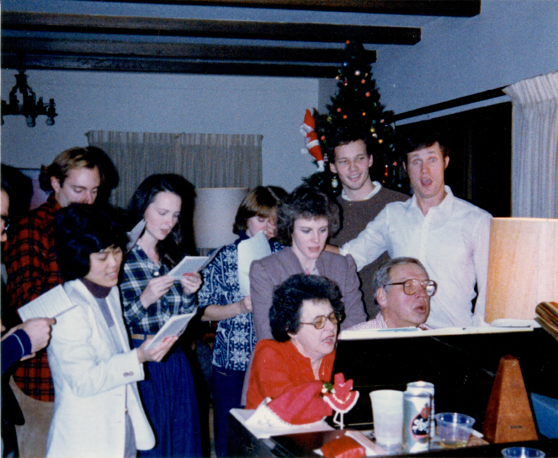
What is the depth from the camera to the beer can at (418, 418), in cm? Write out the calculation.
Edge pixels: (418, 392), (416, 452)
Real size across the line of sight: about 15.9 cm
Apparent size = sqrt((418 - 416)^2 + (452 - 392)^2) = 60 px
Focal length: about 520 px
Distance from the camera = focal length * real size / apparent size = 520 * 15.9 / 60 = 137.8 cm
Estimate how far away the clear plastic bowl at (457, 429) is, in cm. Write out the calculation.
Edge pixels: (436, 421), (475, 421)
Real size across the line of sight: about 10.9 cm
Apparent size = 475 - 436 = 39 px
Distance from the camera = focal length * real size / apparent size = 520 * 10.9 / 39 = 145.3 cm
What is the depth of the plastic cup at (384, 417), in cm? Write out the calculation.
Edge pixels: (386, 389), (386, 445)
Real size across the line of sight: about 15.3 cm
Apparent size = 445 - 389 = 56 px
Distance from the camera = focal length * real size / apparent size = 520 * 15.3 / 56 = 142.1 cm
